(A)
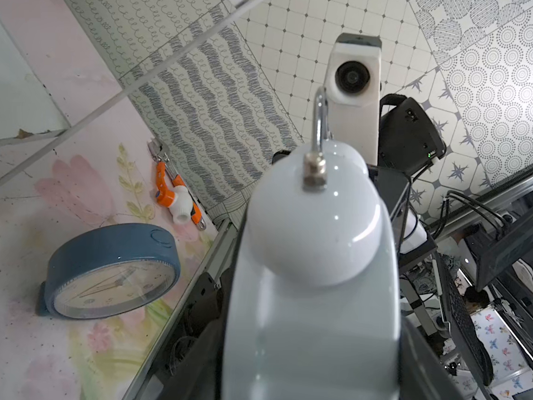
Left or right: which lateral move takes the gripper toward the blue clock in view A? left
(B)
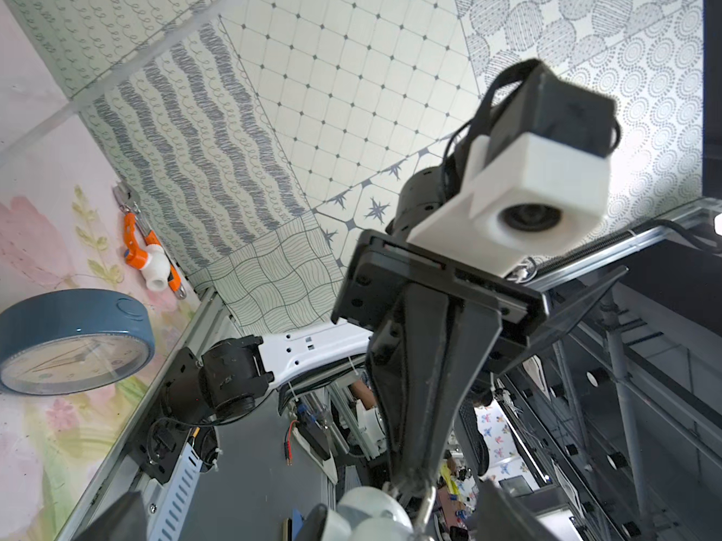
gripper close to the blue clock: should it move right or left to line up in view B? left
